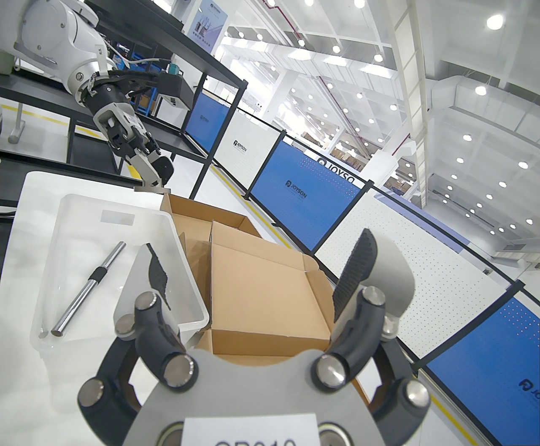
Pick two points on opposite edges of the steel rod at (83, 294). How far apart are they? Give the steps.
True size ≈ 19.5 cm
Edges: (54, 335), (121, 241)
Size in the image = √((121 - 54)² + (335 - 241)²) = 115 px
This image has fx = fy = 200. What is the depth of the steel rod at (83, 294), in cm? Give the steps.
Distance from the camera = focal length · true size / size in the image = 200 · 19.5 / 115 = 33.9 cm
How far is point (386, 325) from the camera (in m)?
0.072
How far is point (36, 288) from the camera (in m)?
0.280
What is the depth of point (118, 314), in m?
0.077
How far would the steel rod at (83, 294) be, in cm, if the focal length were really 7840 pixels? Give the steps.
Distance from the camera = focal length · true size / size in the image = 7840 · 19.5 / 115 = 1329.4 cm
